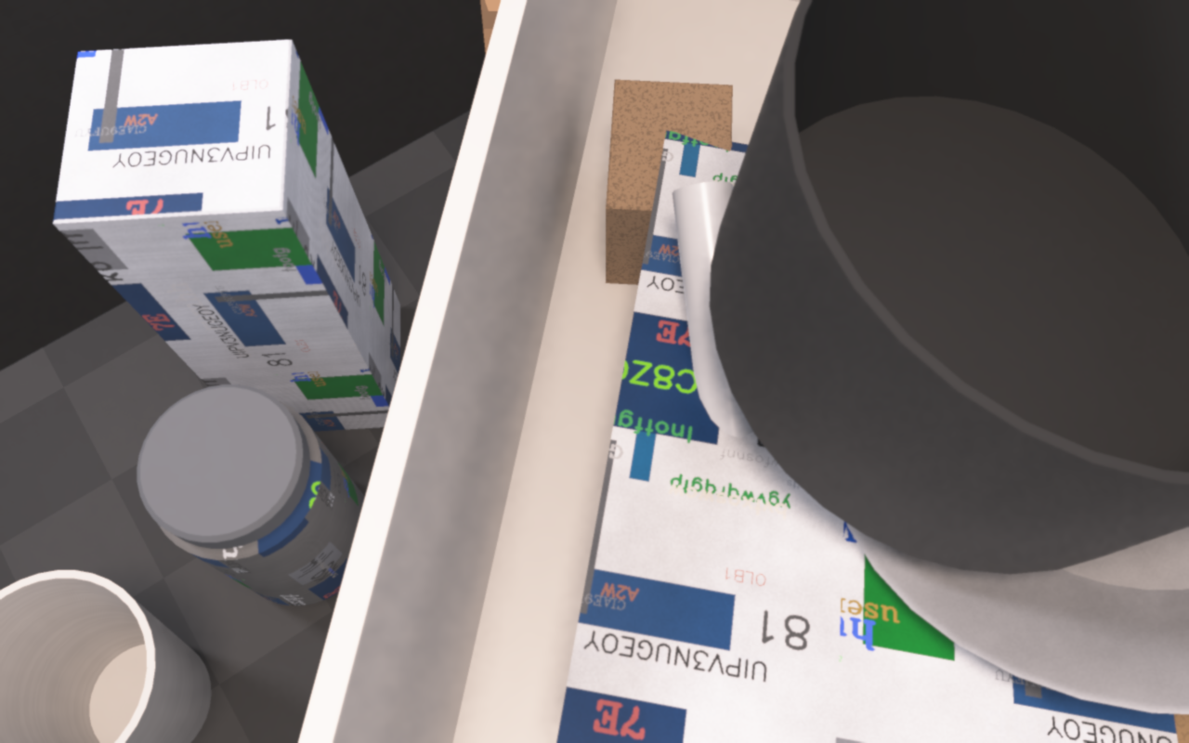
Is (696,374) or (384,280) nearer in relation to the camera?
(696,374)

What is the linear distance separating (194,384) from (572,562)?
0.715 ft

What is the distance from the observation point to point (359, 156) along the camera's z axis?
0.983 metres

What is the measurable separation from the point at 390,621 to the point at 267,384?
195 millimetres

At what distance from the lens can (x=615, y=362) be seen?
547 millimetres

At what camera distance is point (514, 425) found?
1.651 ft

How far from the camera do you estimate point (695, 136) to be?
50.6cm

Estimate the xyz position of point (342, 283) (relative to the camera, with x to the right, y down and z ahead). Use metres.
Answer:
(-0.101, -0.035, 0.424)

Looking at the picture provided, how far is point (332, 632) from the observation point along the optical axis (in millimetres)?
283

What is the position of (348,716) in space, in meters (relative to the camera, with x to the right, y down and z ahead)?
(-0.066, 0.093, 0.285)

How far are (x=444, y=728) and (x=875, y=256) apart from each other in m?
0.262

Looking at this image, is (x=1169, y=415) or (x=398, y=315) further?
(x=398, y=315)

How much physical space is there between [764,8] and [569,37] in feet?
0.675

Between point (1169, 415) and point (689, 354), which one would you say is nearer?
point (1169, 415)

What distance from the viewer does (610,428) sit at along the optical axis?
1.751 ft

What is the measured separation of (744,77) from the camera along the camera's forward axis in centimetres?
61.4

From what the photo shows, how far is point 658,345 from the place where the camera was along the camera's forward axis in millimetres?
438

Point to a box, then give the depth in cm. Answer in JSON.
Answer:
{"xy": [232, 224], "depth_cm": 34.8}
